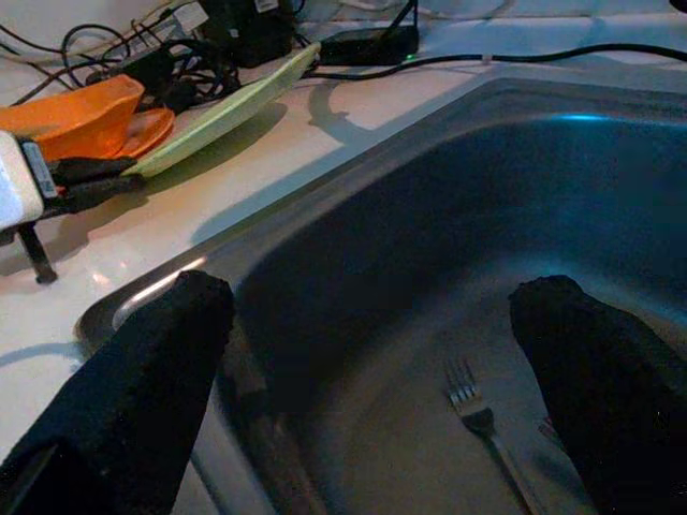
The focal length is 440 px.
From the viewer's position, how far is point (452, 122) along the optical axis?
1.253ft

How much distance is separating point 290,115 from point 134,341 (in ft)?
1.465

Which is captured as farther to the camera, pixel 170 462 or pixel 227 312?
pixel 227 312

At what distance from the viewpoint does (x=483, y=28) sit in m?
0.478

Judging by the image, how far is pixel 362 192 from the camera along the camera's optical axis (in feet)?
1.102

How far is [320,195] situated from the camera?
12.99 inches

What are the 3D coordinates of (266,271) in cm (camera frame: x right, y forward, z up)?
(-5.3, 28.9, -1.3)

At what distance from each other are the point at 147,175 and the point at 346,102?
0.226m

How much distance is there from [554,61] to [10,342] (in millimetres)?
513

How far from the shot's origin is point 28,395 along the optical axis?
0.227 metres

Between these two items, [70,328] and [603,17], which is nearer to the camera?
[70,328]

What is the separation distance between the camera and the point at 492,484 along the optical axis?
1.037 ft

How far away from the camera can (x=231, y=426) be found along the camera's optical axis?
7.55 inches

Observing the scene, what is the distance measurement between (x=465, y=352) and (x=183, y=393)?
35.7 centimetres

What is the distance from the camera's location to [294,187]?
34.9cm

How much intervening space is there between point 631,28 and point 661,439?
439mm

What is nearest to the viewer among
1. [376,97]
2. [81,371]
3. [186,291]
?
[81,371]

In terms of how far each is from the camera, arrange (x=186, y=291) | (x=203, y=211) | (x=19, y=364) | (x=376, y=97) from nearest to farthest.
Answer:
(x=186, y=291)
(x=19, y=364)
(x=203, y=211)
(x=376, y=97)

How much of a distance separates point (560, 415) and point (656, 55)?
0.412m

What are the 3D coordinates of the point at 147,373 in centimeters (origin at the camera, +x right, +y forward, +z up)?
(-3.0, 6.5, -1.8)

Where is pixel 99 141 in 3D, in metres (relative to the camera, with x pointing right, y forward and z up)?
(-0.256, 0.443, 0.116)

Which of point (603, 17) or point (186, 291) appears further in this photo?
point (603, 17)

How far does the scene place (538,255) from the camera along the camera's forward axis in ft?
1.349
